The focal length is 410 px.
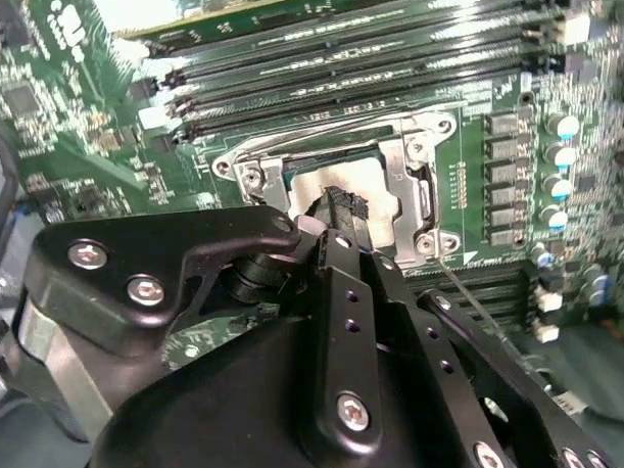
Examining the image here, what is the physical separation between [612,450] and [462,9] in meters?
0.18

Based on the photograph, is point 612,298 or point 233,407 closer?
point 233,407

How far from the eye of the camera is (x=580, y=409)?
0.575 ft

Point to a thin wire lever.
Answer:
(480, 309)

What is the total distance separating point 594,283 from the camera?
0.621 ft

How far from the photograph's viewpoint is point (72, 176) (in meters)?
0.18

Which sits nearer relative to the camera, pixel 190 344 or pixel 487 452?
pixel 487 452

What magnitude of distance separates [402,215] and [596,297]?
0.11 meters

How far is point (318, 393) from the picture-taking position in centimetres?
6.2

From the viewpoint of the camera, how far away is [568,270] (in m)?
0.19

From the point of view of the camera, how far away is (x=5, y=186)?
0.17 m

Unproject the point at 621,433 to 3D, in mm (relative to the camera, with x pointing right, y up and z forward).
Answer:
(127, -82, 165)

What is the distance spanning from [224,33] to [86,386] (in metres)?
0.12

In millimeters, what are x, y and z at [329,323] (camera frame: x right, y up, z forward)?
(3, -17, 79)

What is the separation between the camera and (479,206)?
181 mm

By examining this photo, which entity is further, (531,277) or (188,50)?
(531,277)

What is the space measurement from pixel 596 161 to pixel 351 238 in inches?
4.63

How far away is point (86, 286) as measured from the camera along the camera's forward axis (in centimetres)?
6.4
